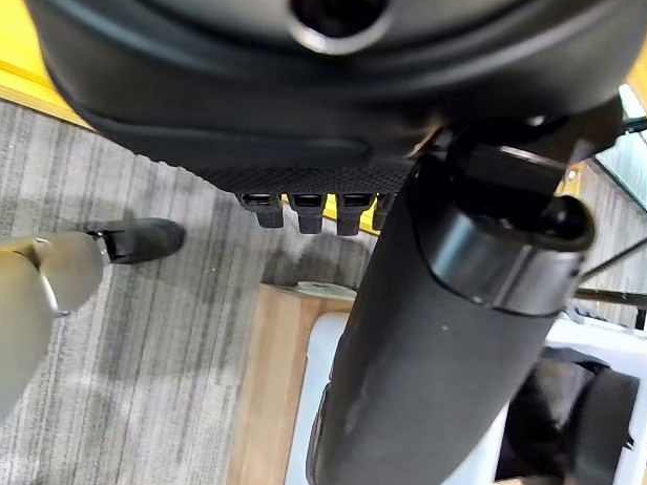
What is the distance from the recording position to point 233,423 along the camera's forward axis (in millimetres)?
640

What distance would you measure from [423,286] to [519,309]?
0.019m

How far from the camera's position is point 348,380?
85 mm

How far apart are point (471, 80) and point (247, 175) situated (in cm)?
6.2

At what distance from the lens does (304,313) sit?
501mm

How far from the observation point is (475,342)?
6.6 centimetres

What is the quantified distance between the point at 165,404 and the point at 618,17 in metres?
0.707

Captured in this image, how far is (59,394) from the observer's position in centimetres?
51.0

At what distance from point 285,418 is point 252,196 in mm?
467

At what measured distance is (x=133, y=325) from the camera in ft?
1.811

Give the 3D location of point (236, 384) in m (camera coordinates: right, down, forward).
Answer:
(-0.174, 0.288, 0.638)

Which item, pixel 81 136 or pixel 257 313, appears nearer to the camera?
pixel 81 136

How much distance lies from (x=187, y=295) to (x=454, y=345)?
594 mm

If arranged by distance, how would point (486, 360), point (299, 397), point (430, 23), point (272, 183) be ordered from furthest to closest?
point (299, 397), point (272, 183), point (486, 360), point (430, 23)

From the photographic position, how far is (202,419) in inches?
23.92

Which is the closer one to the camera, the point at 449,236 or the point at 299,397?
the point at 449,236

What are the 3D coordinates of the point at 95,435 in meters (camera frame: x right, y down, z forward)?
(-0.383, 0.324, 0.533)

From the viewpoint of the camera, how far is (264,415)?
1.784 ft

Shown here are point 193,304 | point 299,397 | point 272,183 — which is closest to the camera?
point 272,183

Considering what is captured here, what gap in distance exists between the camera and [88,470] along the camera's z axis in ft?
1.744

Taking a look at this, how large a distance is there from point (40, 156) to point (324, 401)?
1.964 feet

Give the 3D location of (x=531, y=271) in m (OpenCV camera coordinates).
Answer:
(0.038, 0.005, 0.057)
